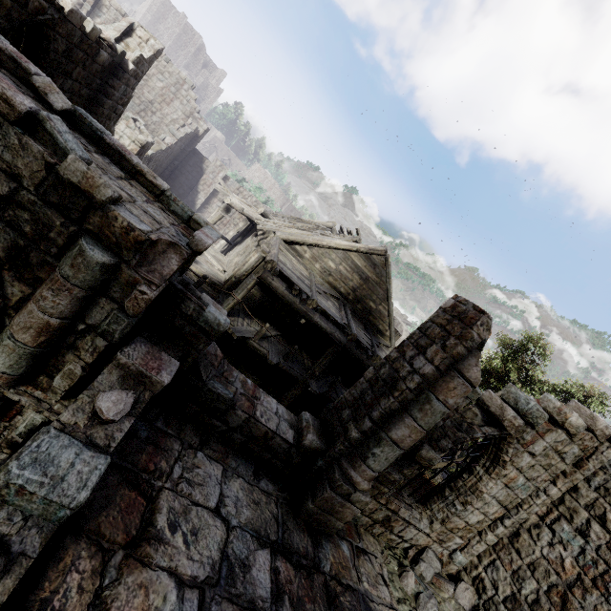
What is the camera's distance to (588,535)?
6.88 m

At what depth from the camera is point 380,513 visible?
743 cm

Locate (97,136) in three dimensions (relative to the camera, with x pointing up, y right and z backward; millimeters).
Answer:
(2667, -3268, -4809)

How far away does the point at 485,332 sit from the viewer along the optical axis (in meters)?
5.73

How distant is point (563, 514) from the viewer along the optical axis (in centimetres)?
740

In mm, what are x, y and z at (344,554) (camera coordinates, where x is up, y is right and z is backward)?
(-5177, 805, -6359)

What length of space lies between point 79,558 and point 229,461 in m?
2.81

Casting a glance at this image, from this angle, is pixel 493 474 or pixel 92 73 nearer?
pixel 493 474

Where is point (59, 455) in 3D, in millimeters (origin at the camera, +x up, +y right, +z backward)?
(-1523, -2490, -3094)

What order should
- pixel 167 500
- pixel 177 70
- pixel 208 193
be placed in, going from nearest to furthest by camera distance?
1. pixel 167 500
2. pixel 177 70
3. pixel 208 193

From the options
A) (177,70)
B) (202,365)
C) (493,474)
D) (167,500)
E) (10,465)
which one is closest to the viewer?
(10,465)

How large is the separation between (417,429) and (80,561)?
530cm

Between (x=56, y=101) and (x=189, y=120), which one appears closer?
(x=56, y=101)

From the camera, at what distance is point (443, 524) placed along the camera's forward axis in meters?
7.84

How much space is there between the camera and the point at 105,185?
3.48 meters

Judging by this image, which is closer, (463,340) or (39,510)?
(39,510)

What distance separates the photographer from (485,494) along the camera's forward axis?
766 centimetres

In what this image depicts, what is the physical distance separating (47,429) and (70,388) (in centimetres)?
117

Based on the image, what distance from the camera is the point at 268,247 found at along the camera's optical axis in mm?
11844

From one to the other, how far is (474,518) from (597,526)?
2473 millimetres

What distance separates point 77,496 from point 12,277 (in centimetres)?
268

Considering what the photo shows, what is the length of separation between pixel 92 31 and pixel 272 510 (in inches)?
489

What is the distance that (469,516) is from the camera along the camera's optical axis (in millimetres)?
7891
